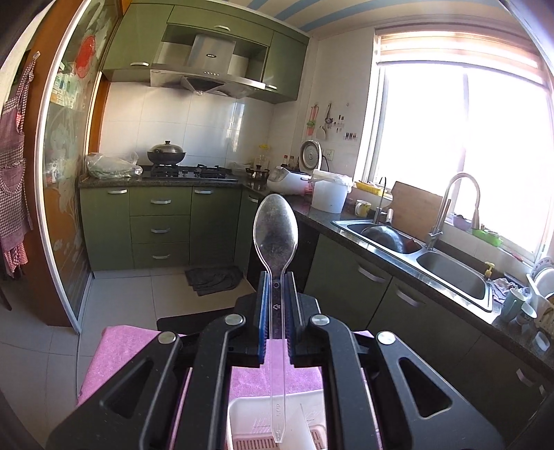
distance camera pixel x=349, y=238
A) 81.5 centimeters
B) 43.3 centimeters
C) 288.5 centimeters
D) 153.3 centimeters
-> A) 81.5 centimeters
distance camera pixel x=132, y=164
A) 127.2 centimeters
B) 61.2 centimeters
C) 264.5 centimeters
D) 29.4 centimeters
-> A) 127.2 centimeters
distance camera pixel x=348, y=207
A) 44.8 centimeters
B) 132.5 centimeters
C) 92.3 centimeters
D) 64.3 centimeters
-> B) 132.5 centimeters
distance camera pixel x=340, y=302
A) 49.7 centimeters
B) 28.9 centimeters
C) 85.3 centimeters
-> C) 85.3 centimeters
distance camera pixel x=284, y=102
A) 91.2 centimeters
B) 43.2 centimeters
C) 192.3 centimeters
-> C) 192.3 centimeters
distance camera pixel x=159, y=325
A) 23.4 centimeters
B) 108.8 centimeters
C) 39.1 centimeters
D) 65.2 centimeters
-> B) 108.8 centimeters
